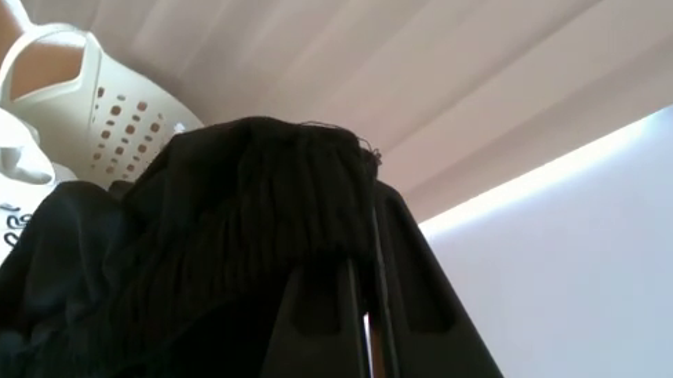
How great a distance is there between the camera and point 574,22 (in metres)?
0.756

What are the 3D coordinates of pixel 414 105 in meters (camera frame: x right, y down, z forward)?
(0.164, -0.175, 0.956)

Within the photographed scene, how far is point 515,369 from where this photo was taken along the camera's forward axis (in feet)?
2.475

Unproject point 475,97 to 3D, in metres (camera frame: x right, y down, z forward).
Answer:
(0.276, -0.182, 0.906)

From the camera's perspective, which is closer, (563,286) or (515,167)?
(563,286)

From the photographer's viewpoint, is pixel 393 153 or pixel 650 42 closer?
pixel 650 42

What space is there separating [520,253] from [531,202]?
0.405 feet

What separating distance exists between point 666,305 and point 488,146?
456 mm

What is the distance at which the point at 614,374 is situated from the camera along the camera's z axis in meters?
0.636

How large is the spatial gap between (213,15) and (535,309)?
0.843m

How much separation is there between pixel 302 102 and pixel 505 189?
0.505 meters

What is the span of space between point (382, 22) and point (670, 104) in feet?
1.764

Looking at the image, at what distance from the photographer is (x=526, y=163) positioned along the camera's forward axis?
0.997 meters

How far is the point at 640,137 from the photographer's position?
854 mm

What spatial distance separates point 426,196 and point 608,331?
542 mm

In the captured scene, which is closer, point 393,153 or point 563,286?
point 563,286

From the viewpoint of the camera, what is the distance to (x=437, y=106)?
3.098 feet

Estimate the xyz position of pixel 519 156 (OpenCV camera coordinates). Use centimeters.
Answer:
(39.8, -7.0, 98.7)

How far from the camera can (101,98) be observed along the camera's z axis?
72.3cm

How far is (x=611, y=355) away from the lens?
655mm

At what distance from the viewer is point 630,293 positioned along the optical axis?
68.9cm
